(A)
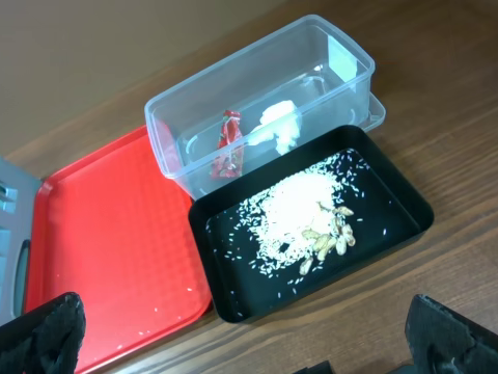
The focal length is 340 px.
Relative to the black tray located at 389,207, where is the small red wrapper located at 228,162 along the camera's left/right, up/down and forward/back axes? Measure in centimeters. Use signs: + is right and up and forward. [-20.3, 5.8, 3.2]
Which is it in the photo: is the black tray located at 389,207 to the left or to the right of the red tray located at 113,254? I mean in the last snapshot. right
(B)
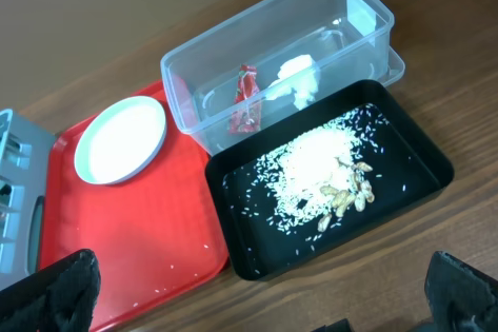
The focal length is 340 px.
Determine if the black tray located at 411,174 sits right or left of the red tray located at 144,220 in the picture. right
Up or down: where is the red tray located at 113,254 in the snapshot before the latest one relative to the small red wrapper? down
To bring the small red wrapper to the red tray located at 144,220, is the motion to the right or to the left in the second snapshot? left
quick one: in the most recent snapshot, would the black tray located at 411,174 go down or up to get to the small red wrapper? up
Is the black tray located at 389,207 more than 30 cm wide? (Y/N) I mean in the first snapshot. N
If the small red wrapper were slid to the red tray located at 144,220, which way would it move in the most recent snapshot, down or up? down
